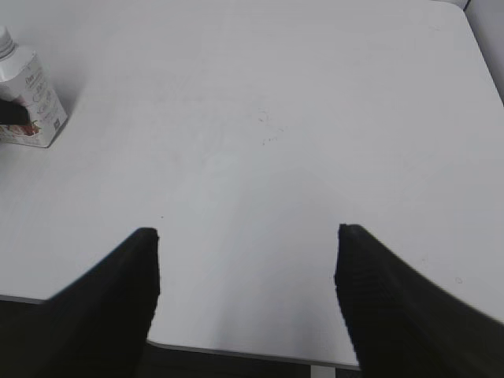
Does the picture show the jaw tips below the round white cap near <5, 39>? Yes.
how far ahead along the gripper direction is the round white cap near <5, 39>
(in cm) The round white cap near <5, 39> lies ahead of the gripper tips, along the gripper axis, by 28.9cm.
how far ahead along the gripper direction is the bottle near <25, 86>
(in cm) The bottle near <25, 86> lies ahead of the gripper tips, along the gripper axis, by 29.2cm.
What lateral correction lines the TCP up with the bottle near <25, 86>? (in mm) Laterally, the bottle near <25, 86> lies away from the gripper tips by 216mm to the left.
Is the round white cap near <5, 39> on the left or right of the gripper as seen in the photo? From the hand's current position, the round white cap near <5, 39> is to the left.
